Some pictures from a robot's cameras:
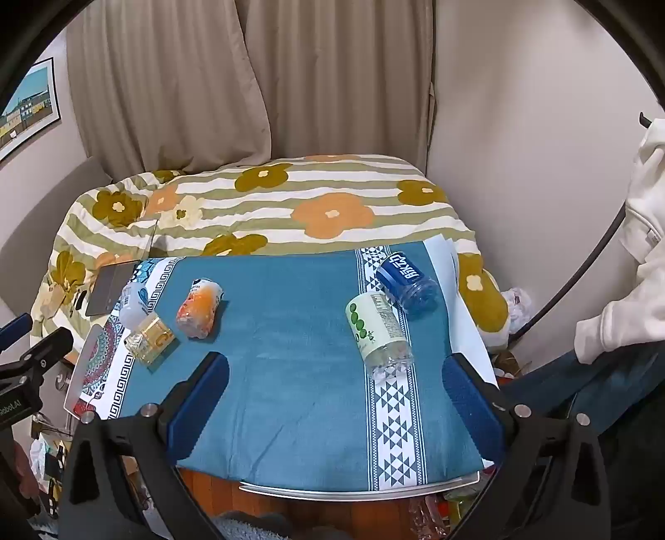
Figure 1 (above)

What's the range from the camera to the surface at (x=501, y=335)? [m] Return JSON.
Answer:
{"answer_m": 0.545}
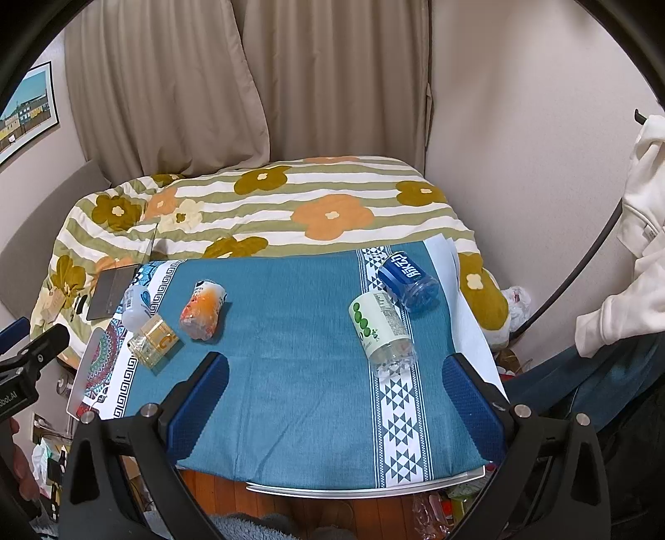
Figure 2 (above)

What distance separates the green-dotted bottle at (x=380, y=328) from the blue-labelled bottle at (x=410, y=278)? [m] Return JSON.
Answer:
{"answer_m": 0.101}
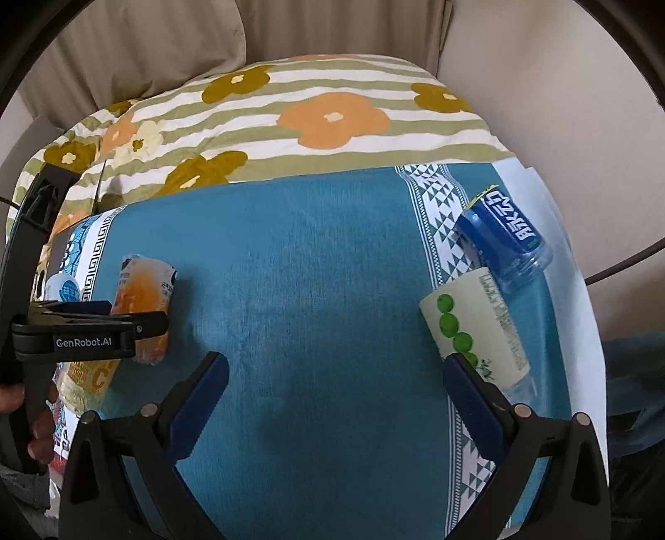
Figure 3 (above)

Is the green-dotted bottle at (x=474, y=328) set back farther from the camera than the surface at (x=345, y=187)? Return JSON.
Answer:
{"answer": false}
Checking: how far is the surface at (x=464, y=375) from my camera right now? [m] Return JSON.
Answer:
{"answer_m": 0.089}
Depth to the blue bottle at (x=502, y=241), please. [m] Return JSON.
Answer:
{"answer_m": 0.177}
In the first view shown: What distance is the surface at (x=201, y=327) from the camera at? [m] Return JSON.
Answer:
{"answer_m": 0.345}
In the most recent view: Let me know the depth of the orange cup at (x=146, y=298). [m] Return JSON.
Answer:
{"answer_m": 0.166}
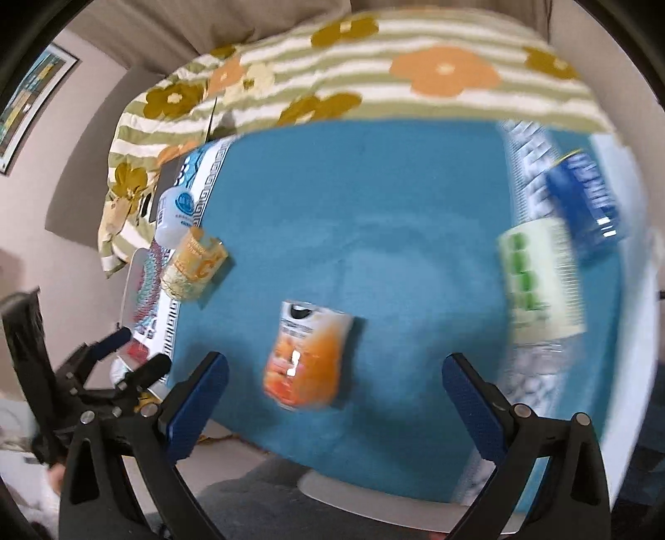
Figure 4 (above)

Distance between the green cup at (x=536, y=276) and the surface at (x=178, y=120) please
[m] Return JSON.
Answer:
{"answer_m": 1.243}
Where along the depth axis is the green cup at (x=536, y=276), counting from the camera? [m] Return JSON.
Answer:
{"answer_m": 0.131}
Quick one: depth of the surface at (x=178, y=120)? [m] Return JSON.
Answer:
{"answer_m": 0.777}
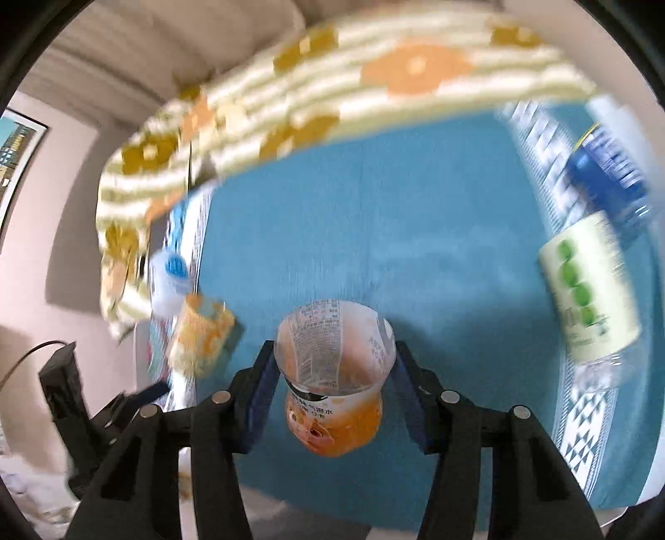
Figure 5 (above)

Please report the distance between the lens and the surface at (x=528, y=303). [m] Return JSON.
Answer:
{"answer_m": 0.155}
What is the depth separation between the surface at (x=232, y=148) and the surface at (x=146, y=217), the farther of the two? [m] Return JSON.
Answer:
{"answer_m": 0.129}
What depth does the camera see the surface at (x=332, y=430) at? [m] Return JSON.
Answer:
{"answer_m": 0.112}
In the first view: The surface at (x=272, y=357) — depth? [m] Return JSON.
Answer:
{"answer_m": 0.353}
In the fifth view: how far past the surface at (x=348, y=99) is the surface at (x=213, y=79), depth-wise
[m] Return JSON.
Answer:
{"answer_m": 0.461}
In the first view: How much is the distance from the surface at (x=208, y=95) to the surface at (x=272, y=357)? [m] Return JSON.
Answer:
{"answer_m": 1.395}
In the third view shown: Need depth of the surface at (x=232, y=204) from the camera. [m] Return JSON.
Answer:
{"answer_m": 0.253}
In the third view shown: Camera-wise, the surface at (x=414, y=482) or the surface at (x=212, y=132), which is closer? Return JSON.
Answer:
{"answer": "surface at (x=414, y=482)"}
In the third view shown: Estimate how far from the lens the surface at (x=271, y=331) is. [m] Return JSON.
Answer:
{"answer_m": 0.204}
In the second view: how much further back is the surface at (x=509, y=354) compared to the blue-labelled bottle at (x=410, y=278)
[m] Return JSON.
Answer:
{"answer_m": 0.372}
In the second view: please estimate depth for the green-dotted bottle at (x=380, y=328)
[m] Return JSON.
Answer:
{"answer_m": 0.313}
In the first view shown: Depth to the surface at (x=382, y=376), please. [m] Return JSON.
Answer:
{"answer_m": 0.330}
